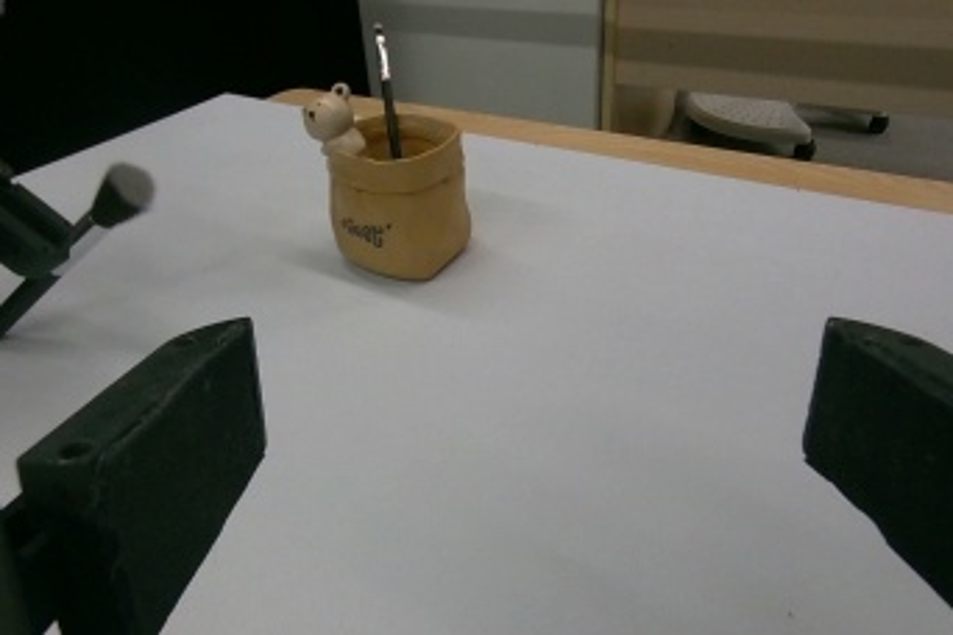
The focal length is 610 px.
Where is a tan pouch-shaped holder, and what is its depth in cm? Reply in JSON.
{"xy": [397, 201], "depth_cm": 32.4}
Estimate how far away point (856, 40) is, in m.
1.213
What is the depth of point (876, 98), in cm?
124.8
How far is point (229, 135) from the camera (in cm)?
58.3
